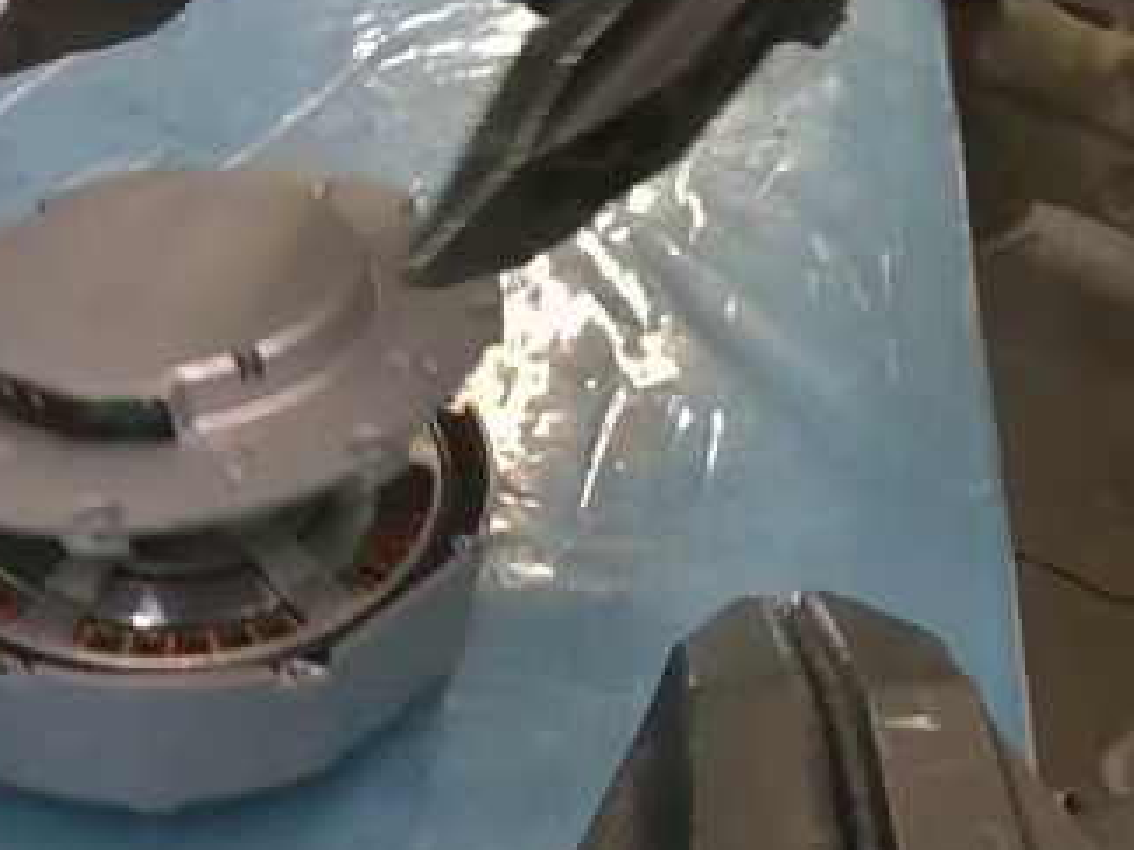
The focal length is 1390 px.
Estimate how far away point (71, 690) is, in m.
0.17
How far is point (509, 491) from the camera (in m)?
0.26
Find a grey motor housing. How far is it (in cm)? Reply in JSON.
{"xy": [155, 480], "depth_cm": 17.0}
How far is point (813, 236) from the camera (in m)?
0.35
